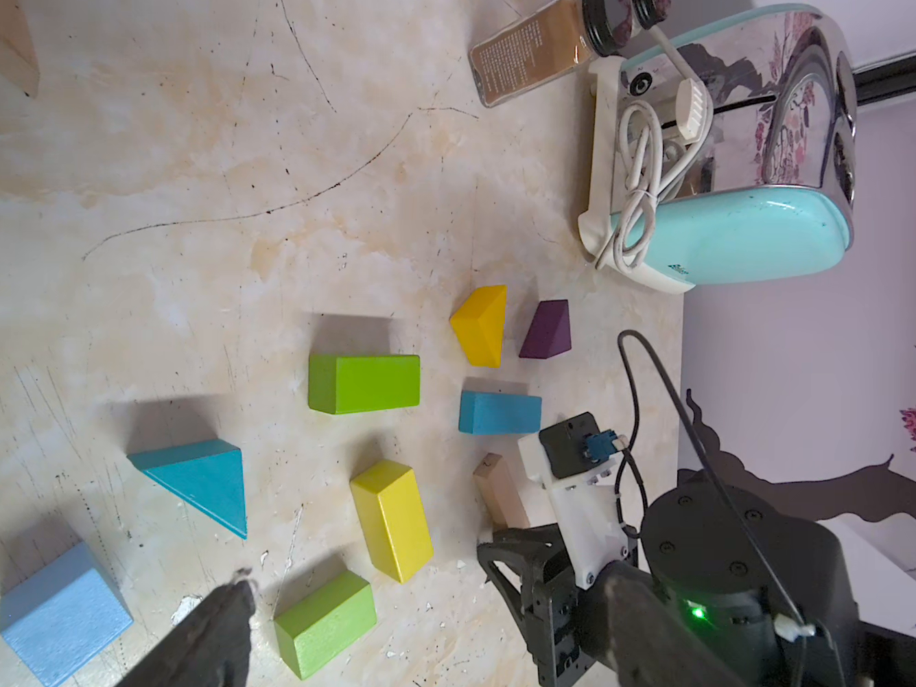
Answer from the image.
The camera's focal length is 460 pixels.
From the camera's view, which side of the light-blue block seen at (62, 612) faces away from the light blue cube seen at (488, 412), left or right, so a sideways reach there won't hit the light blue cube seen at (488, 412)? left
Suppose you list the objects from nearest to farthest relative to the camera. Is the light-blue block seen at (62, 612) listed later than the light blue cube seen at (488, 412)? no
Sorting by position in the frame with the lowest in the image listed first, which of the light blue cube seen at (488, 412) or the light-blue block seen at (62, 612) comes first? the light-blue block
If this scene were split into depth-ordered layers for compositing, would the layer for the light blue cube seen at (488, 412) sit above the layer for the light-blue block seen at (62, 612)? no
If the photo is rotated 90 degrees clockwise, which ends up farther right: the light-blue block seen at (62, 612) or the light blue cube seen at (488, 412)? the light blue cube
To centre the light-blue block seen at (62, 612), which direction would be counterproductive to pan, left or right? right
